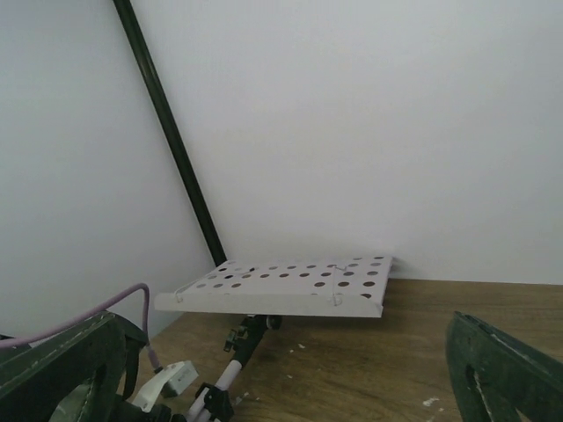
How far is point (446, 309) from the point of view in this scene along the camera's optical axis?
0.581m

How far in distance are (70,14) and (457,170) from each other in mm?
883

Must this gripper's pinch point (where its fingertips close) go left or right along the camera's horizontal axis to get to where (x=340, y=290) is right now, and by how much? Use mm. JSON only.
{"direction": "right", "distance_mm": 91}

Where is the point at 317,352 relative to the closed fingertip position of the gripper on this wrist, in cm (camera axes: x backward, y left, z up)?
(-48.3, -6.1, -20.6)

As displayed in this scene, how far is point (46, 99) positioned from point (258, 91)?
45.0cm

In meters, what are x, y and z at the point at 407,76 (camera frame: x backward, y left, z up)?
(-0.567, -0.213, 0.223)

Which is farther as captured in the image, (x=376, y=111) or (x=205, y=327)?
(x=205, y=327)

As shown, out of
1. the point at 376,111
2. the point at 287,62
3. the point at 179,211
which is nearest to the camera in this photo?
the point at 376,111

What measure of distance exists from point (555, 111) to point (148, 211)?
2.780ft

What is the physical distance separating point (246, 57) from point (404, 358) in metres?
0.642

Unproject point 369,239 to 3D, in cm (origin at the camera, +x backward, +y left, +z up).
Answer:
(-72.9, -18.9, -6.1)

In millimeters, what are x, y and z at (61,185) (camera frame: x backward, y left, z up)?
(-733, 471, 54)

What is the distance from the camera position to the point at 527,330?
0.484 meters

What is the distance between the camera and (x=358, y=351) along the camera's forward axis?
0.550m

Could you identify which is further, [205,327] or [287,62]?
[205,327]

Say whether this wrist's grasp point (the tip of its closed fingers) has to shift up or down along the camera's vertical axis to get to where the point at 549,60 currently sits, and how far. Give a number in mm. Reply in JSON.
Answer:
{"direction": "up", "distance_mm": 239}

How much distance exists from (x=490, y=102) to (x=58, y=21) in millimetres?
877

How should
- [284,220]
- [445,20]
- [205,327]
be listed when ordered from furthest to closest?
[284,220]
[205,327]
[445,20]

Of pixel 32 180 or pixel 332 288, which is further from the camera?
pixel 32 180

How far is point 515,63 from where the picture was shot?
18.98 inches

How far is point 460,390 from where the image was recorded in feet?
0.286

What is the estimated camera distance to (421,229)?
65.4cm

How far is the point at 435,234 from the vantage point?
25.23 inches

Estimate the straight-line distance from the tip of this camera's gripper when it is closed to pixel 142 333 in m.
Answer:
0.357

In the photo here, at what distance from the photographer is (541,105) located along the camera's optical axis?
0.483 meters

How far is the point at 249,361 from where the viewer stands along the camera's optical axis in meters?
0.609

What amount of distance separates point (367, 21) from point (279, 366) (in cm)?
59.7
